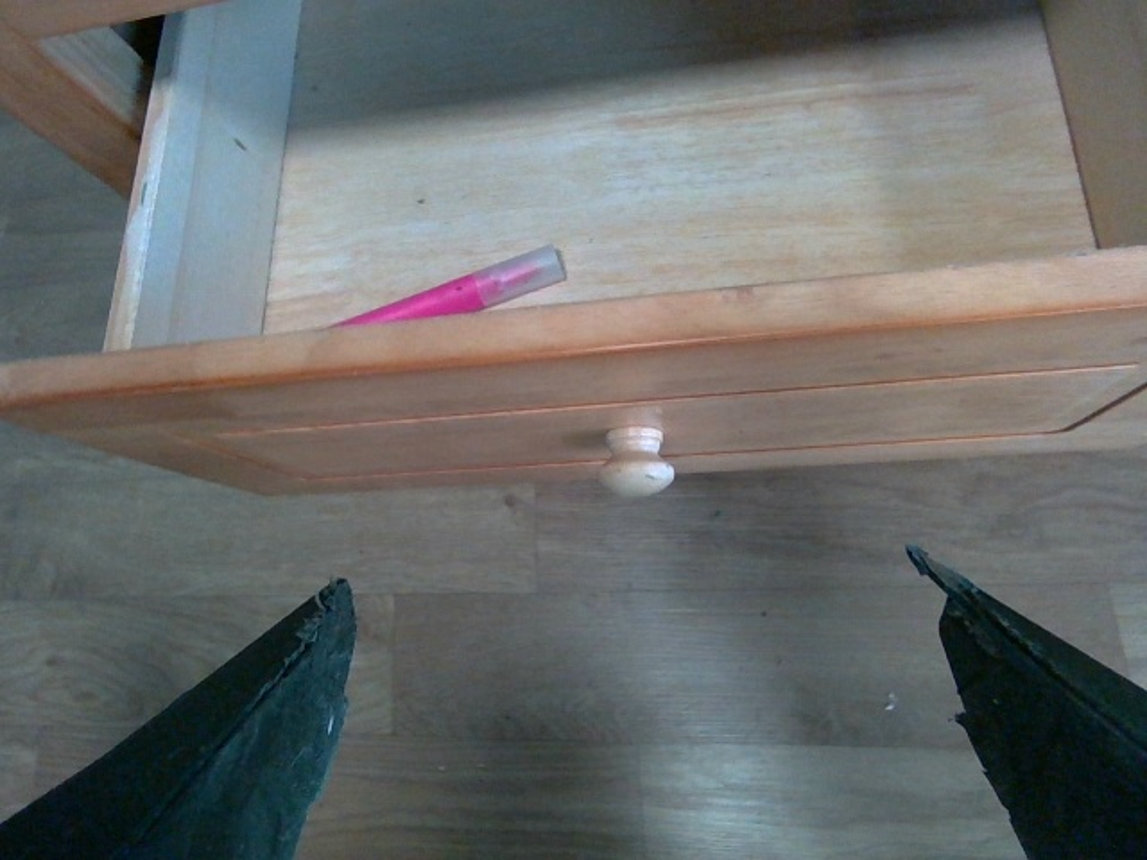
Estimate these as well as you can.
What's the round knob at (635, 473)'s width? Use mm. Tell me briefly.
The round knob at (635, 473) has a width of 19 mm.
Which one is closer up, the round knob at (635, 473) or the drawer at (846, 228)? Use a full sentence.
Weighing the round knob at (635, 473) against the drawer at (846, 228) for camera distance, the nearer is the round knob.
